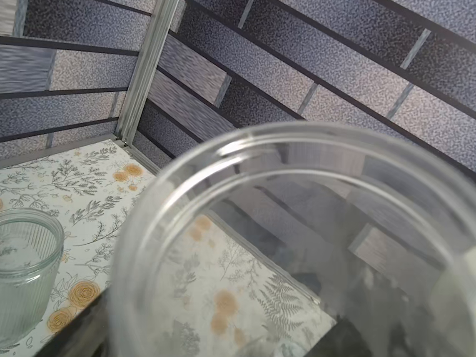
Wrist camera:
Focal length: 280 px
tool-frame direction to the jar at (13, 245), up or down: down
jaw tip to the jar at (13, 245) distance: 28.9 cm
